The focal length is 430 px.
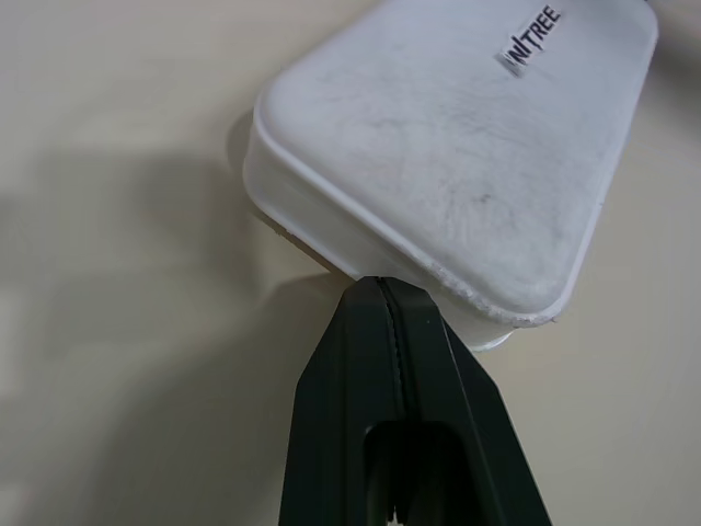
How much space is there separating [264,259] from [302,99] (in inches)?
1.51

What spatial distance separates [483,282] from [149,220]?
0.076 m

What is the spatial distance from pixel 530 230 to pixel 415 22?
6.8 centimetres

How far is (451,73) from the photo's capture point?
0.112m

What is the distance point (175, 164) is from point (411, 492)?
3.60 inches

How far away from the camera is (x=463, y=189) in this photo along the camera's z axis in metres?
0.094

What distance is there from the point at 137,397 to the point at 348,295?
4.7cm

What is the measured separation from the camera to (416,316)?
72mm

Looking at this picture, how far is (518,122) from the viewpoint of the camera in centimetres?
11.2

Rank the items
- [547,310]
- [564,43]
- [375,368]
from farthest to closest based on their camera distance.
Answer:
[564,43] > [547,310] > [375,368]

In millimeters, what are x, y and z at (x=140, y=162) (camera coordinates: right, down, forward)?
(-52, -25, 106)

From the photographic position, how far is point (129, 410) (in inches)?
3.31

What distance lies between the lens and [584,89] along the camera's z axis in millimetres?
130

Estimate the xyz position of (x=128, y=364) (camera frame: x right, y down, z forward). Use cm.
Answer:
(-4.5, 2.0, 8.7)

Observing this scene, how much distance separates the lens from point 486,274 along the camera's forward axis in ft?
0.279

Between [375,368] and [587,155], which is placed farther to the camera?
[587,155]

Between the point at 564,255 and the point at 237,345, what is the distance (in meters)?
0.074

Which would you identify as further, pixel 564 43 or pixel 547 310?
pixel 564 43

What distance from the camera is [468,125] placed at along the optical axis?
10.5 centimetres

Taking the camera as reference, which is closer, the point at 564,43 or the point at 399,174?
the point at 399,174

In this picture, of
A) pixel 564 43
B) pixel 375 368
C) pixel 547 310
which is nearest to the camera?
pixel 375 368

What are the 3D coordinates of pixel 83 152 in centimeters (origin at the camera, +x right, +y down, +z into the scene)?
(-6.4, -2.7, 10.3)

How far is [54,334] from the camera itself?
0.086 m
